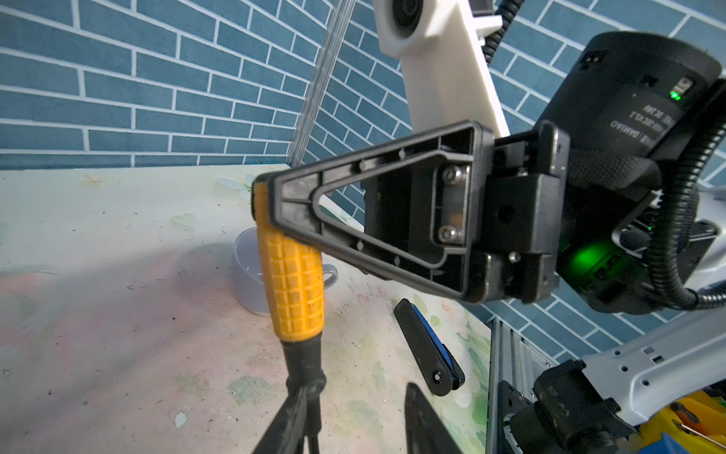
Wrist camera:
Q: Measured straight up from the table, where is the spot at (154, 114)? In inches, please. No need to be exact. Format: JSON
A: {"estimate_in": 3}
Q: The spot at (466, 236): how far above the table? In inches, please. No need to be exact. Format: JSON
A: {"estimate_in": 11}
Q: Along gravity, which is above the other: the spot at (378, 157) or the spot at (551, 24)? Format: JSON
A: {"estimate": "spot at (551, 24)"}
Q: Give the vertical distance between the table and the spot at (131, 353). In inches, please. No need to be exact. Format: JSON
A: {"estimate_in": 0}
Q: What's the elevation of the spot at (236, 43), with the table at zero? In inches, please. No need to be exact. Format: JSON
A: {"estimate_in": 9}
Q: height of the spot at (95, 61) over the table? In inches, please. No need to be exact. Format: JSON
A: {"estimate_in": 6}
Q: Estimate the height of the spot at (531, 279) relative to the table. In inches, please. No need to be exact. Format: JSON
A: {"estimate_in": 11}
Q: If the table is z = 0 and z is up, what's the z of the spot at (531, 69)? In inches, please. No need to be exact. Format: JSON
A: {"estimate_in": 17}
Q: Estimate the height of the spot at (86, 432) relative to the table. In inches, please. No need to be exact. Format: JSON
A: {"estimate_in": 0}
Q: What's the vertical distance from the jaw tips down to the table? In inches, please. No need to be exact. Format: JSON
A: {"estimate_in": 8}
